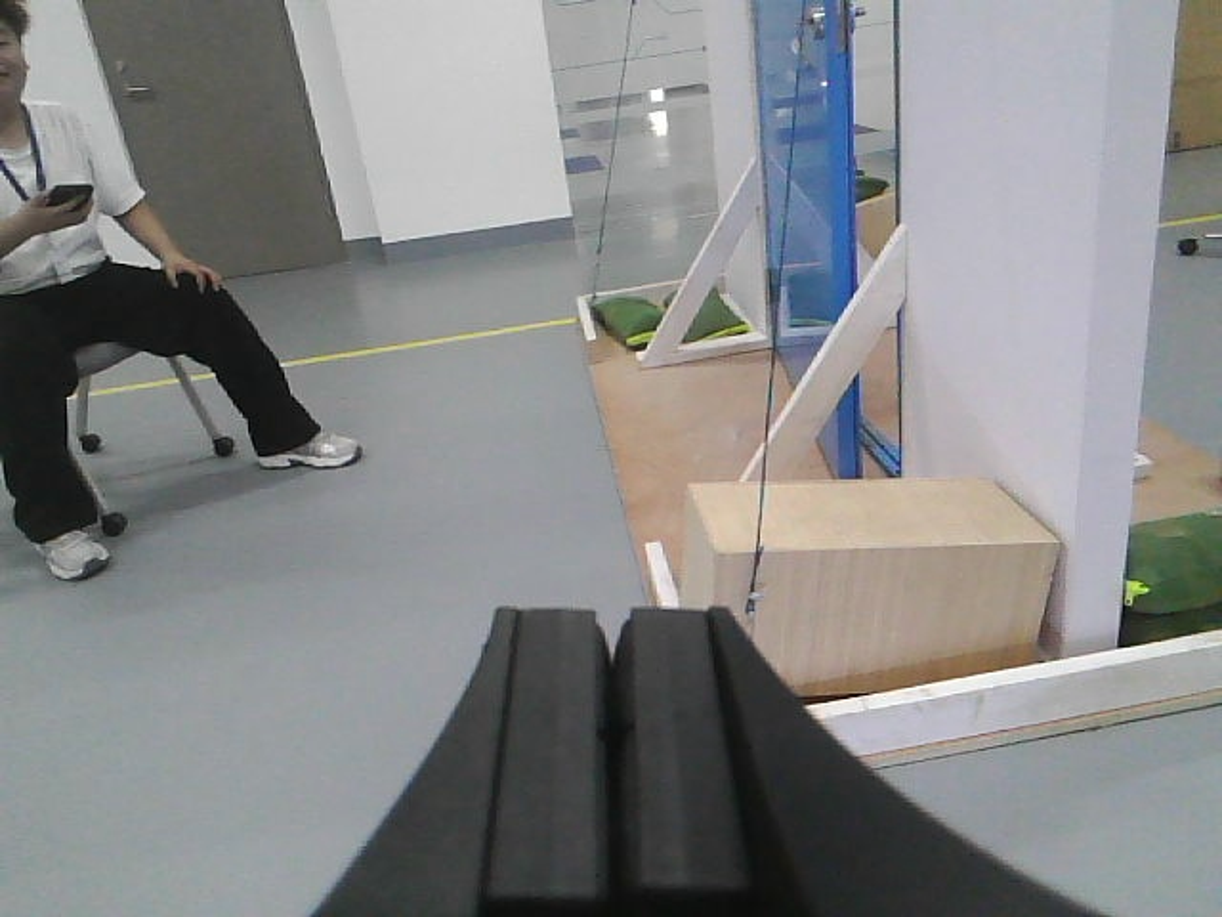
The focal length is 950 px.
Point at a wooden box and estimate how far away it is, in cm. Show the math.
Position in the image: (869, 575)
Edges: (867, 481), (871, 691)
Apparent size = sqrt((871 - 867)^2 + (691 - 481)^2) = 210 px
Physical size: about 30.6 cm
Depth = focal length * physical size / apparent size = 950 * 30.6 / 210 = 138.4 cm
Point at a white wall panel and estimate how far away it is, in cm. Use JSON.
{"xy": [1032, 287], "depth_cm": 129.6}
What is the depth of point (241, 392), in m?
2.415
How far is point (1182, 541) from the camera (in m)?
1.340
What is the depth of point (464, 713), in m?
0.102
